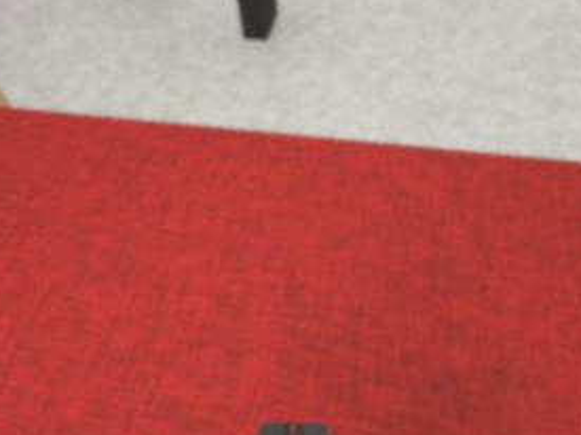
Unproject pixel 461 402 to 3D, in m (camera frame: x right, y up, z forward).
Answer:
(0.134, -0.145, 0.330)

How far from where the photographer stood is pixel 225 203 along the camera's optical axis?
0.473 meters

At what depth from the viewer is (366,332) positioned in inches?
14.65

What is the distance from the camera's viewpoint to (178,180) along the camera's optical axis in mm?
499

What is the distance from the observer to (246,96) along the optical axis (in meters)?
1.749

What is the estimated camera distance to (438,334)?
0.366m

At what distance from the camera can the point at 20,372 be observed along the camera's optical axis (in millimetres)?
371

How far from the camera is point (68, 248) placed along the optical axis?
1.477 feet

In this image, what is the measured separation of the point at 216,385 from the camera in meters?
0.352

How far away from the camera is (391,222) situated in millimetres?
444
